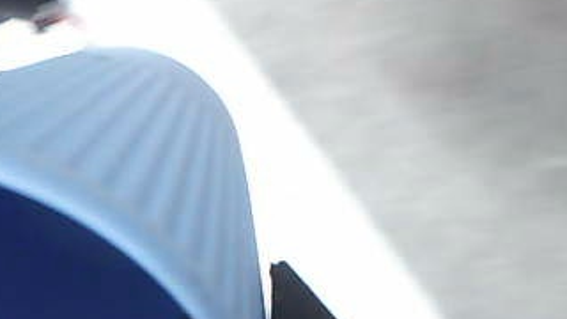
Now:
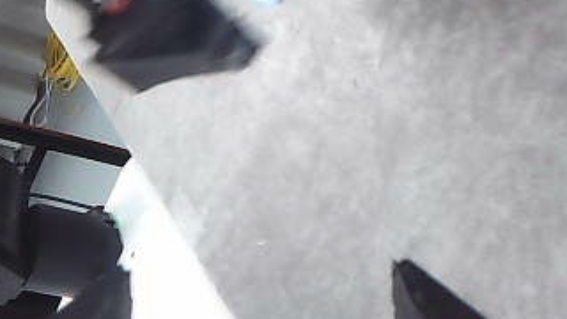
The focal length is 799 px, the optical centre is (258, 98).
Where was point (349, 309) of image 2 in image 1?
[428, 69]
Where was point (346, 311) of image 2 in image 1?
[421, 71]
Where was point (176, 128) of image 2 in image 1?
out of view
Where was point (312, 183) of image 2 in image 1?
out of view
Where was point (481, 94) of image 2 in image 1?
out of view
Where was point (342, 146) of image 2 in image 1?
out of view
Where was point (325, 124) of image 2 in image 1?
out of view
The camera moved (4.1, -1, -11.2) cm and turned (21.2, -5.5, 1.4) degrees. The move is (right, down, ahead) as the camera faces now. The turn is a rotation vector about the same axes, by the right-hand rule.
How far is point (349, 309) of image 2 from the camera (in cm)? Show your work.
In image 1: (428, 69)
Lens distortion: small
Corrected for the turn = (428, 69) rotated by (-21.2, 5.5, -1.4) degrees = (526, 373)
Shift in x = 526 − 349 = 177 px
Pixels from centre = 526 − 258 = 268 px
Depth = (focal length × move right − pixels from centre × move ahead) / shift = (799 × 4.1 − 268 × (-11.2)) / 177 = (3275.9 − (-3001.6)) / 177 = 6277.5 / 177 = 35.5 cm
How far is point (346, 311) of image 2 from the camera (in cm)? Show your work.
In image 1: (421, 71)
Lens distortion: small
Corrected for the turn = (421, 71) rotated by (-21.2, 5.5, -1.4) degrees = (519, 375)
Shift in x = 519 − 346 = 173 px
Pixels from centre = 519 − 258 = 261 px
Depth = (focal length × move right − pixels from centre × move ahead) / shift = (799 × 4.1 − 261 × (-11.2)) / 173 = (3275.9 − (-2923.2)) / 173 = 6199.1 / 173 = 35.8 cm
